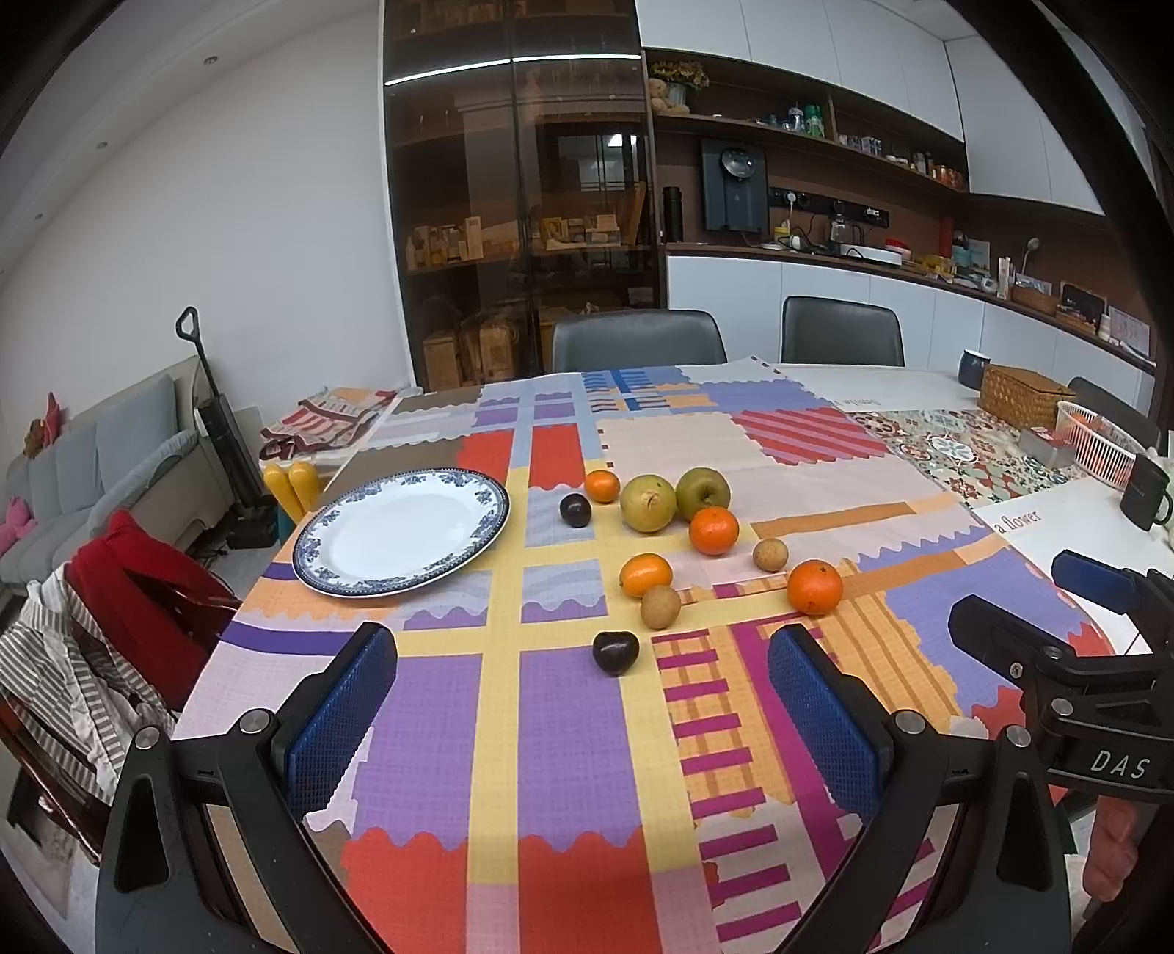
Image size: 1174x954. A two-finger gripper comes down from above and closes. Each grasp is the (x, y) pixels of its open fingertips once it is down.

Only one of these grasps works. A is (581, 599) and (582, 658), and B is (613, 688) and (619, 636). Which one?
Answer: B

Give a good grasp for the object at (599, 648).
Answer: [[606, 629], [620, 694]]

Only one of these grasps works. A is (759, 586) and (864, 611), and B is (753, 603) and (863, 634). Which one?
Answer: A

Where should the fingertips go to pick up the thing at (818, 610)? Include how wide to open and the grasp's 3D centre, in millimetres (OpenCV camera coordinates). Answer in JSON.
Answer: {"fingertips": [[761, 606], [857, 591]], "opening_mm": 83, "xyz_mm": [166, 72, 290]}

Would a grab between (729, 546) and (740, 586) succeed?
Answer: No

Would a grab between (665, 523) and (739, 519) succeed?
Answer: No

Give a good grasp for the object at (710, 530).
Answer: [[685, 534], [742, 553]]

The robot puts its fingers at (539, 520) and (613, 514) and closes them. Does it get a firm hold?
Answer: Yes

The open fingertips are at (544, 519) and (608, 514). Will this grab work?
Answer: Yes

